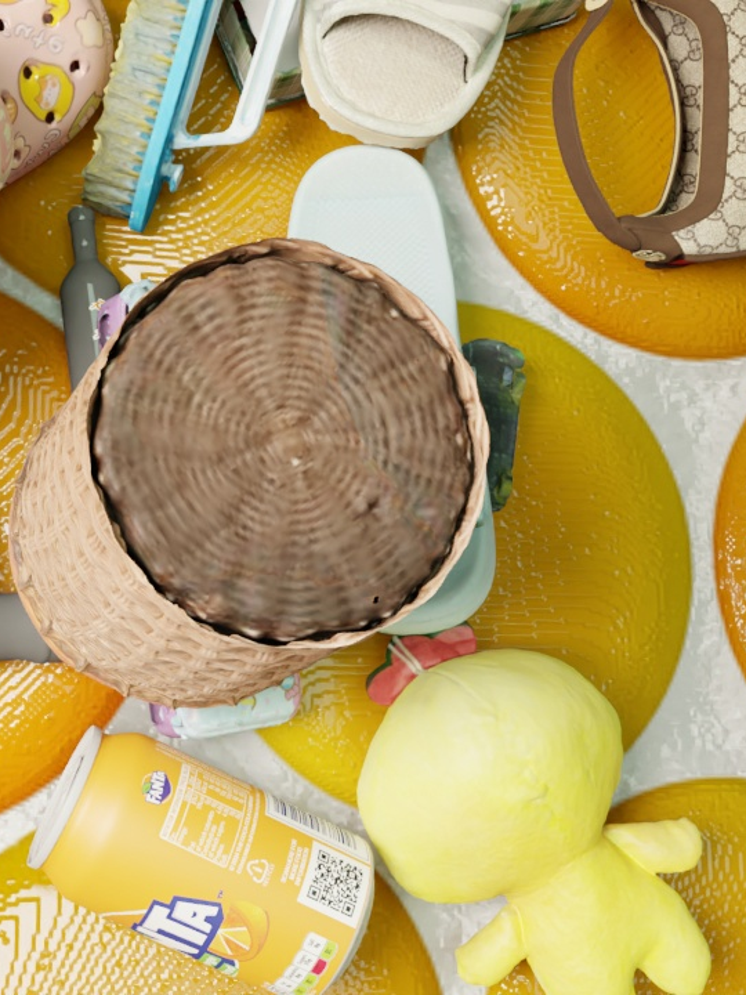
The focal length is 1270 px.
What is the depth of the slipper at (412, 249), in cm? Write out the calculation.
Opposite edges: (347, 146), (459, 625)
Real size parallel to the image plane ≈ 23.5 cm
Apparent size = √((459 − 347)² + (625 − 146)²) = 492 px
Distance = focal length × real size ÷ apparent size = 1270 × 23.5 ÷ 492 = 60.7 cm
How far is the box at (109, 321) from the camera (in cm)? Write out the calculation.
Opposite edges: (99, 303), (262, 730)
Real size parallel to the image plane ≈ 21.5 cm
Apparent size = √((262 − 99)² + (730 − 303)²) = 457 px
Distance = focal length × real size ÷ apparent size = 1270 × 21.5 ÷ 457 = 59.7 cm
